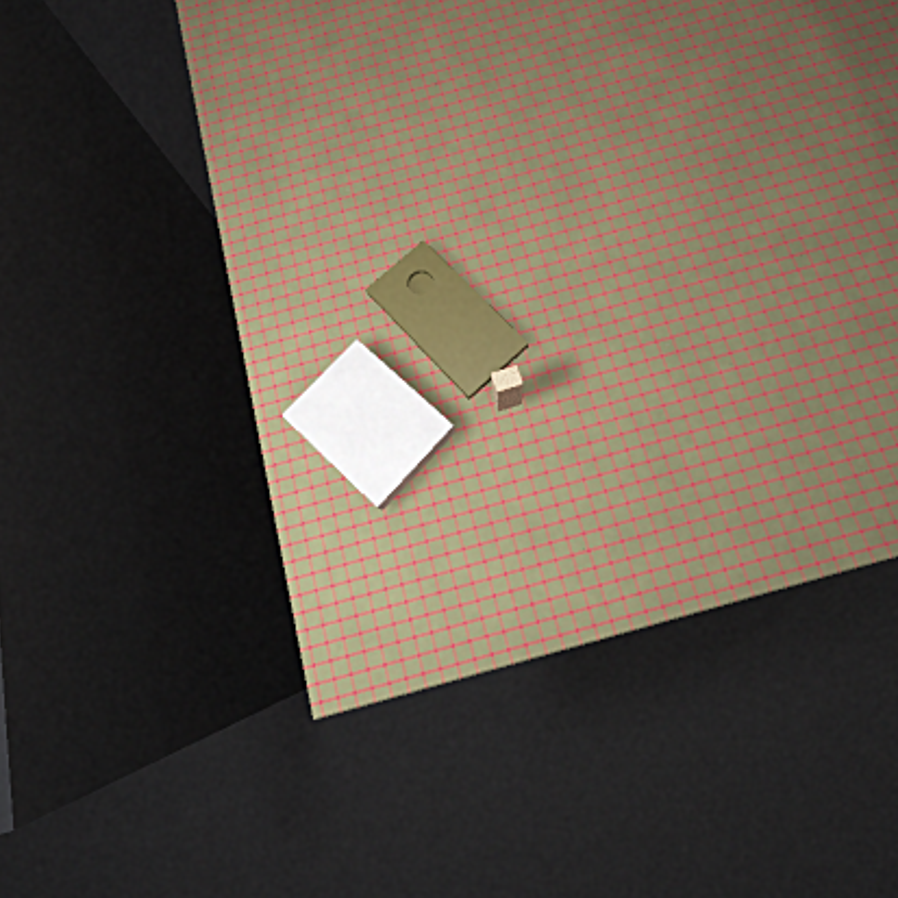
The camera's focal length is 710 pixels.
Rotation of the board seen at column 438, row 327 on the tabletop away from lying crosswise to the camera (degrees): 48
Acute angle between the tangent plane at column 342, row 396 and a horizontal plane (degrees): 0
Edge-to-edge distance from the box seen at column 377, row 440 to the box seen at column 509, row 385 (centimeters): 5
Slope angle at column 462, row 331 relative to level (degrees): 0
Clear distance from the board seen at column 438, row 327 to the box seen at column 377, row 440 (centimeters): 4
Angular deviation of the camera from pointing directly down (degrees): 12
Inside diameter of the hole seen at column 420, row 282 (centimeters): 3
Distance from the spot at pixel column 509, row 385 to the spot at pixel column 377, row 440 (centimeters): 15
